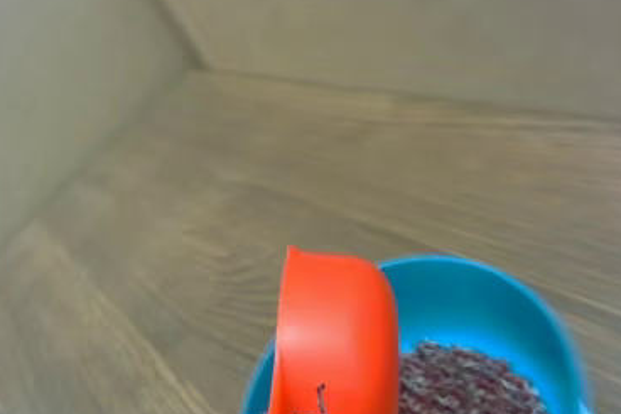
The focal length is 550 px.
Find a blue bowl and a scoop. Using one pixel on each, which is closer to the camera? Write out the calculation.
Blue bowl: pixel (468, 308), depth ~ 30.3 cm
Scoop: pixel (336, 325), depth ~ 12.7 cm
Depths: 12.7 < 30.3
Closer to the camera: scoop
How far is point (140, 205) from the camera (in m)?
0.739
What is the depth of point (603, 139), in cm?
42.7
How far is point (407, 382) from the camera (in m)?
0.316
